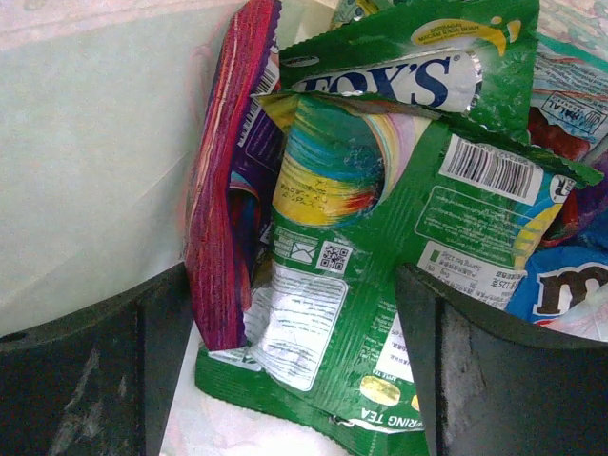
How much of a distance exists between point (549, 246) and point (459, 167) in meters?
0.068

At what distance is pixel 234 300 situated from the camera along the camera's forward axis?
134 millimetres

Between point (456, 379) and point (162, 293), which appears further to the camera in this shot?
point (162, 293)

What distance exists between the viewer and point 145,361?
0.103 metres

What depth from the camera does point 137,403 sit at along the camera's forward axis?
99 millimetres

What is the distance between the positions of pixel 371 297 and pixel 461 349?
0.208ft

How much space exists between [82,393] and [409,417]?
0.134 meters

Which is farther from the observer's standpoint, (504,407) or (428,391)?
(428,391)

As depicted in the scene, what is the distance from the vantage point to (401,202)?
135 millimetres

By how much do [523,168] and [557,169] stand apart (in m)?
0.015

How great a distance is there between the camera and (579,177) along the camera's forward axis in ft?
0.453

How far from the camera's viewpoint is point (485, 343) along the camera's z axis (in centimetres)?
7.5

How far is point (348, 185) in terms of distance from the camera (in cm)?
13.2

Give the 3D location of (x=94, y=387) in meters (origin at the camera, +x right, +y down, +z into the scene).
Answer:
(-0.044, 0.034, 0.080)

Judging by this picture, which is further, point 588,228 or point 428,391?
point 588,228

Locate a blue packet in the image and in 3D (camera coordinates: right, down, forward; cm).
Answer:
[561,285], at (11.5, 2.6, 16.4)

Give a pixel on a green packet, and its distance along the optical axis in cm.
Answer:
[361, 266], 14.4 cm

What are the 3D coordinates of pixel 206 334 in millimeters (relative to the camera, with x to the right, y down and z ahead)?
(-34, 38, 133)

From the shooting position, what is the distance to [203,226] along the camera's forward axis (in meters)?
0.126

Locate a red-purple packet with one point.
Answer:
(223, 218)
